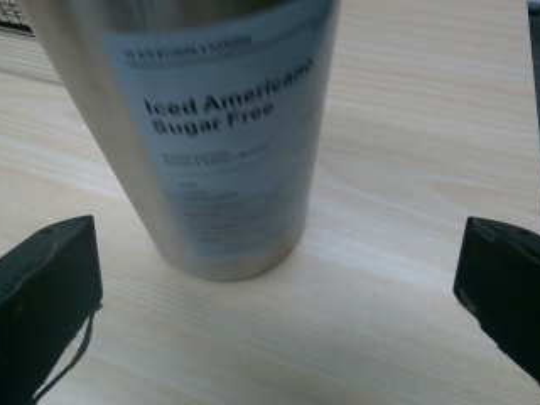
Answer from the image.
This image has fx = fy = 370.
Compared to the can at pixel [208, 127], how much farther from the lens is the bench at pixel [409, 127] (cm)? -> 14.2 cm.
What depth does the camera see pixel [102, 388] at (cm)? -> 15.7 cm.
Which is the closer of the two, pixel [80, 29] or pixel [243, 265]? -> Pixel [80, 29].
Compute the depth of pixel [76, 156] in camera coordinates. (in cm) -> 23.0 cm.
